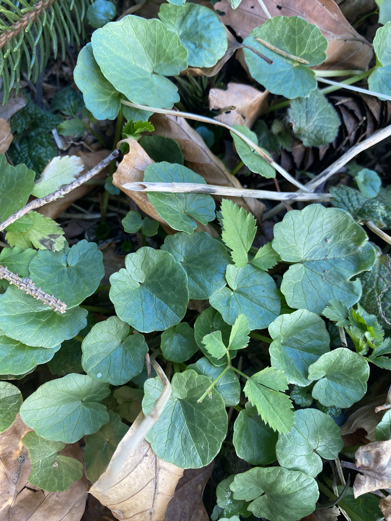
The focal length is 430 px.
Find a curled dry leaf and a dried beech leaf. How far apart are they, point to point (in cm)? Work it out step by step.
Curled dry leaf: at (241, 102), depth ≈ 17.7 cm
Dried beech leaf: at (202, 158), depth ≈ 17.3 cm
Offset in the image plane ≈ 2.9 cm
Depth offset = 17.7 − 17.3 = 0.4 cm
Total distance = √(offset in the image plane² + depth offset²) = √(2.9² + 0.4²) = 2.9 cm
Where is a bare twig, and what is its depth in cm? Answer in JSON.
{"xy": [223, 190], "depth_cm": 16.2}
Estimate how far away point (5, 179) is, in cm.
15.8
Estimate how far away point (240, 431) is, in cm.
14.5
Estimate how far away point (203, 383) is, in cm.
13.9
